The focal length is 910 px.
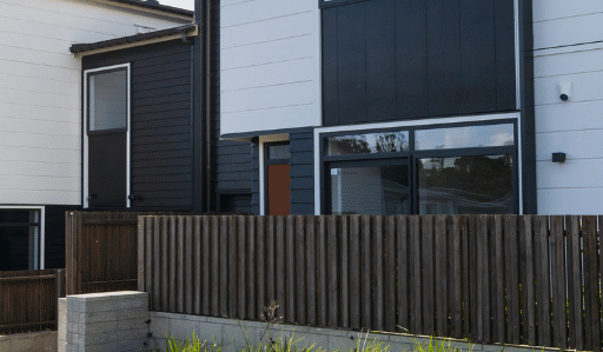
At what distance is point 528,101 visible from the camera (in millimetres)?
9492

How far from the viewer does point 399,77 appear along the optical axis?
10.4 metres

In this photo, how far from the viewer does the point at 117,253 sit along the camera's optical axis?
10974 mm

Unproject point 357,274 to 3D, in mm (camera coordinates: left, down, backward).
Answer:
(-500, 904, -8451)

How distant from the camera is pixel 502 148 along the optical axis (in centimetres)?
968

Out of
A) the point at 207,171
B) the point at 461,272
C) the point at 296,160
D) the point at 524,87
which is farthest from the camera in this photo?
the point at 207,171

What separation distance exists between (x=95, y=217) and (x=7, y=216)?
7.66 meters

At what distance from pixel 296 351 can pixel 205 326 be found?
1296 mm

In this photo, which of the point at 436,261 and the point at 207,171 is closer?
the point at 436,261

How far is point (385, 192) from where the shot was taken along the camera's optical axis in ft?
34.6

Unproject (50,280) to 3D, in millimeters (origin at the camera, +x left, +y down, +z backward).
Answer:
(4003, 1676, -14165)

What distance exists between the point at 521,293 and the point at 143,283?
4.51 meters

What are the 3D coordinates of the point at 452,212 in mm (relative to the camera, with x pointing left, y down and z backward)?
(-1594, 386, -9936)

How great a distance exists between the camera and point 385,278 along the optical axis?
8.27 m

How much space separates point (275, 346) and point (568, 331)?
2.81 metres

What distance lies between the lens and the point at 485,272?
7627 millimetres

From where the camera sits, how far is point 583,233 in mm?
7181

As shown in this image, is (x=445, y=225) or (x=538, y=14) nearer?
(x=445, y=225)

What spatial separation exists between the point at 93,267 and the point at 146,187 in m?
6.33

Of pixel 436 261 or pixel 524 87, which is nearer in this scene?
pixel 436 261

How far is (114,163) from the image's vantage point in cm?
1779

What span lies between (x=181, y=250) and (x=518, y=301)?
394cm

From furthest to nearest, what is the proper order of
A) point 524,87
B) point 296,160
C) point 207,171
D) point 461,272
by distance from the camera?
point 207,171
point 296,160
point 524,87
point 461,272
